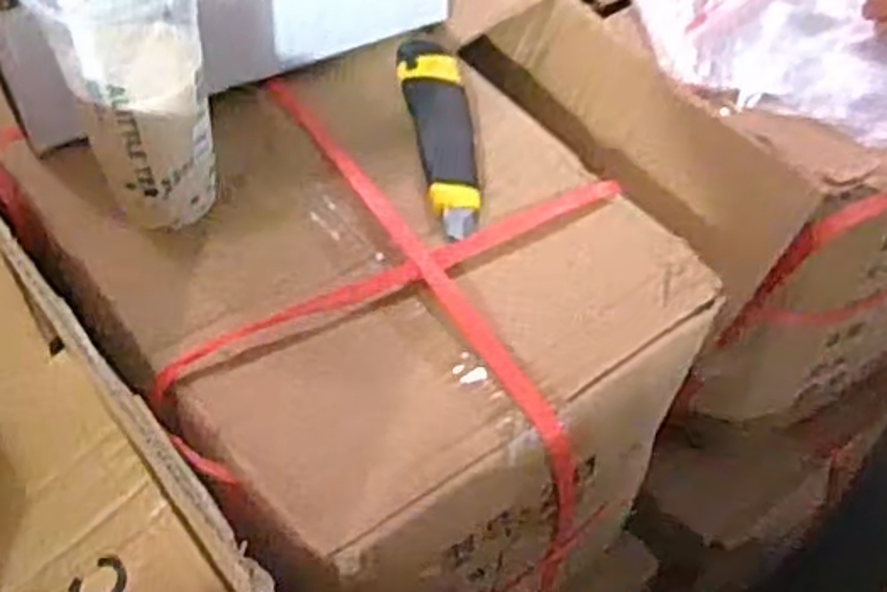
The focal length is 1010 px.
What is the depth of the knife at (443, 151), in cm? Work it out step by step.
Edges: (416, 37), (469, 236)
Real size across the line of sight: about 13.0 cm
Size in the image = sqrt((469 - 416)^2 + (236 - 37)^2) = 206 px
Distance = focal length * real size / size in the image = 1010 * 13.0 / 206 = 63.7 cm
